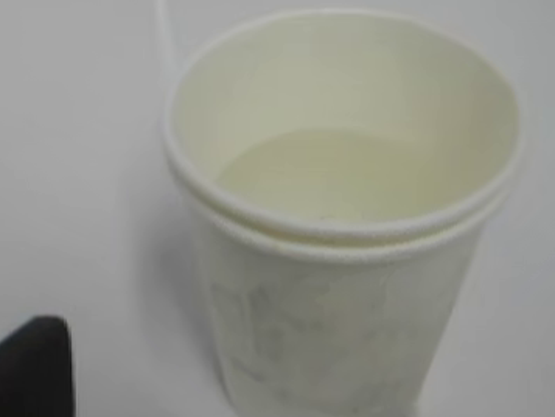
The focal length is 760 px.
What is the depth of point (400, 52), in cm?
17.3
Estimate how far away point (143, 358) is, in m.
0.199
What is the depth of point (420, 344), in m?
0.161
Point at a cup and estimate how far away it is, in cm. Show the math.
Pixel: (345, 143)
Opposite edges: (228, 392), (397, 18)
Size in pixels = √((397 − 228)² + (392 − 18)²) = 410 px
Actual size ≈ 9.5 cm
Distance = focal length × actual size ÷ size in pixels = 760 × 9.5 ÷ 410 = 17.6 cm
